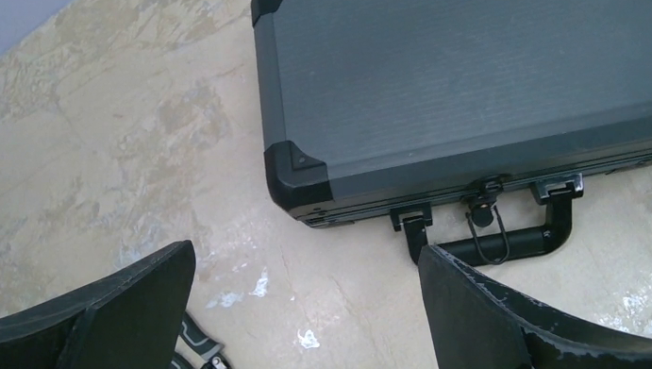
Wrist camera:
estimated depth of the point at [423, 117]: 281 mm
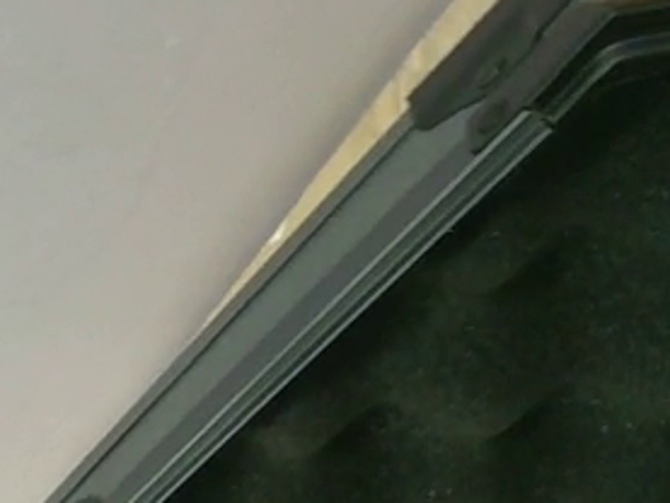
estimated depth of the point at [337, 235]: 195 mm
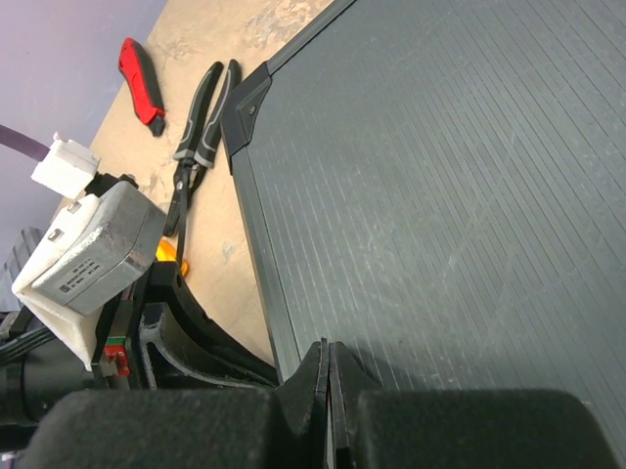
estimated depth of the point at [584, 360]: 110 mm
